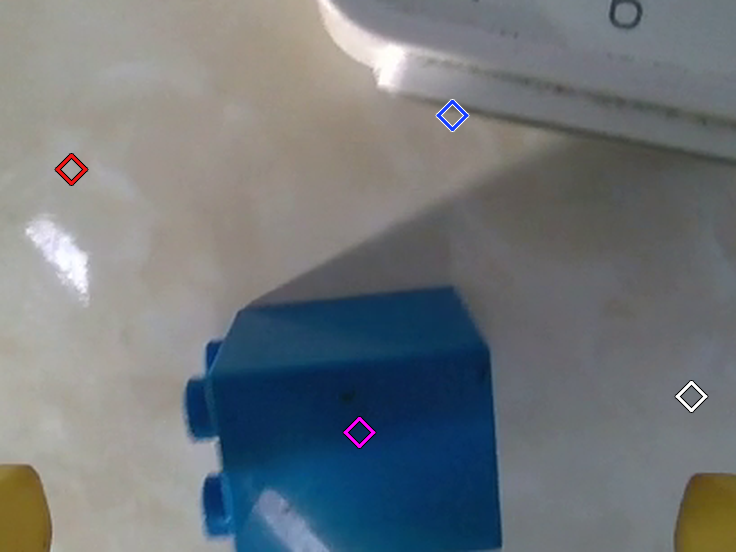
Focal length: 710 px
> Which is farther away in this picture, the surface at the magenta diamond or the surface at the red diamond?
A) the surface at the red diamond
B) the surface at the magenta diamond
A) the surface at the red diamond
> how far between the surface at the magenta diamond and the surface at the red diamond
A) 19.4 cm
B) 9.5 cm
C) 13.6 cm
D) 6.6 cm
D) 6.6 cm
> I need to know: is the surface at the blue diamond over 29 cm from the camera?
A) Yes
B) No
B) No
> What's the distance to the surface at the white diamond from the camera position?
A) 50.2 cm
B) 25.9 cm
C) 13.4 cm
C) 13.4 cm
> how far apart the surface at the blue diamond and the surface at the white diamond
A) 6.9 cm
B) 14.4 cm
A) 6.9 cm
